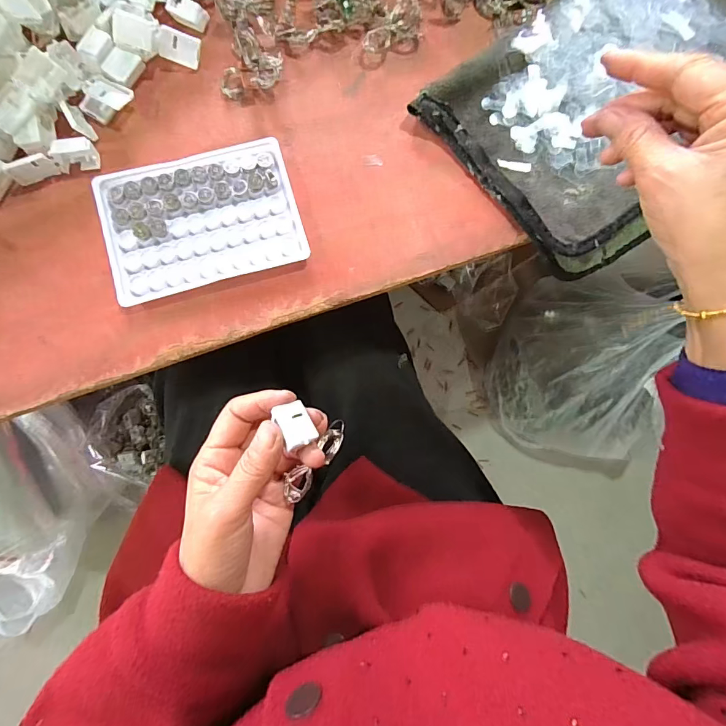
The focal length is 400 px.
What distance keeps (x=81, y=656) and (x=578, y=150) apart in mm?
458

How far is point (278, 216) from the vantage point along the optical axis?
0.274m

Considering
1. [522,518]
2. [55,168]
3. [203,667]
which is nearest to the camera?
[203,667]

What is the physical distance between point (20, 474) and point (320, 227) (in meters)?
0.645

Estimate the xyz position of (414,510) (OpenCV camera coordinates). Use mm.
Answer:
(42, 119, 342)

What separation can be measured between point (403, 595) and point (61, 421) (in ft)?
1.878

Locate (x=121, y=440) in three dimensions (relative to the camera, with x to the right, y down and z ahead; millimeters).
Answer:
(-400, 123, 660)

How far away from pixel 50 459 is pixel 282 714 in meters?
0.611

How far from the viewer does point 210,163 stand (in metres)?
0.268

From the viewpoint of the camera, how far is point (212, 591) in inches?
8.86

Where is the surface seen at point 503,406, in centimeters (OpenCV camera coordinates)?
(27.5, 7.9, 80.5)

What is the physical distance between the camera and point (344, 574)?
1.024ft

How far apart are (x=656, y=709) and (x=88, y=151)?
16.62 inches

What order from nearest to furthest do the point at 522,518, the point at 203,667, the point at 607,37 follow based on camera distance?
1. the point at 203,667
2. the point at 607,37
3. the point at 522,518

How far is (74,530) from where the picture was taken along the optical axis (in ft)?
2.048

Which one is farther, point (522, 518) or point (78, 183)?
point (522, 518)

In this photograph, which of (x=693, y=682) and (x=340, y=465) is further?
(x=340, y=465)

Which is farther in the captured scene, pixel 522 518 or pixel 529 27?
pixel 522 518

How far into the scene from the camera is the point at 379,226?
28.4 cm

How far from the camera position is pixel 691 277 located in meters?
0.207

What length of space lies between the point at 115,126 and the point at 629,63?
327mm

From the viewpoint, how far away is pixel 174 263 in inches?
10.46

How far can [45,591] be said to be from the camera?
58.7 centimetres
